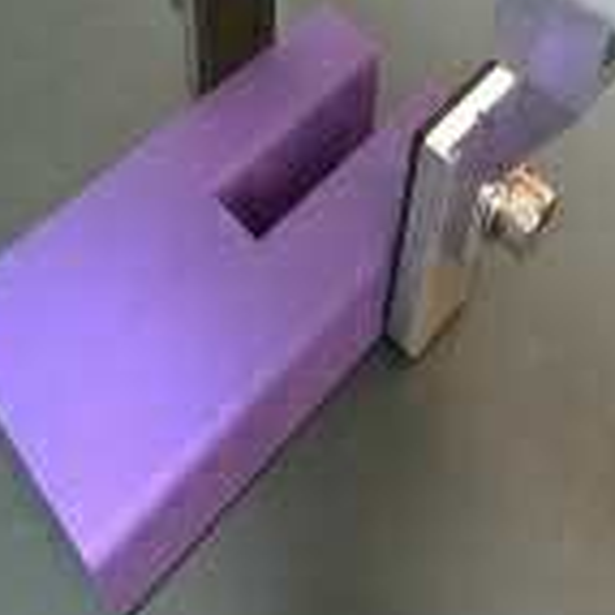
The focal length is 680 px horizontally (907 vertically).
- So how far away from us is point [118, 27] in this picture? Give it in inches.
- Point [118, 27] sits about 7.7 inches away.
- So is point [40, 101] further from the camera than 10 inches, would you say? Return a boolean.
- false
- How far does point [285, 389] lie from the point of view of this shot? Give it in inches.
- Its depth is about 5.0 inches.
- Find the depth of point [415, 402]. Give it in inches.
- Its depth is about 5.2 inches.
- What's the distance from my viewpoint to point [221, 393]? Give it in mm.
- Its depth is about 120 millimetres.
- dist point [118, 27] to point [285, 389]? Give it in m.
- I get 0.113 metres.
